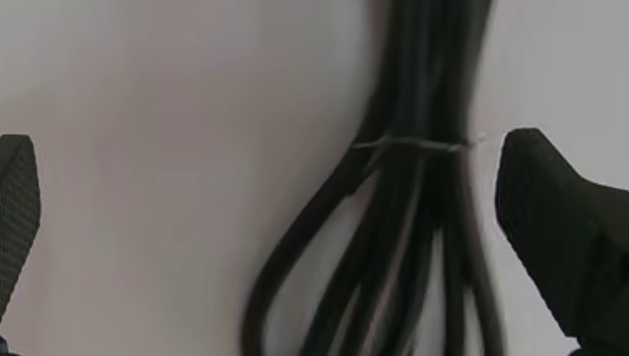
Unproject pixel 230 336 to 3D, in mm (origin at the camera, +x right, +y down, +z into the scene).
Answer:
(-22, 41, 192)

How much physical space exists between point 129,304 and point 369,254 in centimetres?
6.0

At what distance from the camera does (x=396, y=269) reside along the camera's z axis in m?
0.180

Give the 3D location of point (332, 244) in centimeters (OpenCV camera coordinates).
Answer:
(0.4, 1.7, 19.6)

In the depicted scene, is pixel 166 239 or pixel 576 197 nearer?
pixel 576 197

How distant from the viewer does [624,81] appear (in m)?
0.214

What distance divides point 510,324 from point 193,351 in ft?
0.284

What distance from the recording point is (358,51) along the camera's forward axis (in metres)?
0.197

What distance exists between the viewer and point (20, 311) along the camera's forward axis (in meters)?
0.172

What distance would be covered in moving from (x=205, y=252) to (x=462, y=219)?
0.064 m

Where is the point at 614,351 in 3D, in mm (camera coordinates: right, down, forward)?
(34, 19, 90)

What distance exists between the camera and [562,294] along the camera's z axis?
5.19 inches

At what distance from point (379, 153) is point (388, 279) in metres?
0.030

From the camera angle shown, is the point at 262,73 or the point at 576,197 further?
the point at 262,73

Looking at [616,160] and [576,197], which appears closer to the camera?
[576,197]

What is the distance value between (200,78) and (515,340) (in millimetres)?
112

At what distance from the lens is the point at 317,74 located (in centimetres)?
19.4

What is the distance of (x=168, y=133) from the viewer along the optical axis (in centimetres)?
18.1

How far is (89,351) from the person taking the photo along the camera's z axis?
7.04 inches

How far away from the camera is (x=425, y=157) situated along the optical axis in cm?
18.0

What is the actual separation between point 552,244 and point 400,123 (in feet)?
0.187
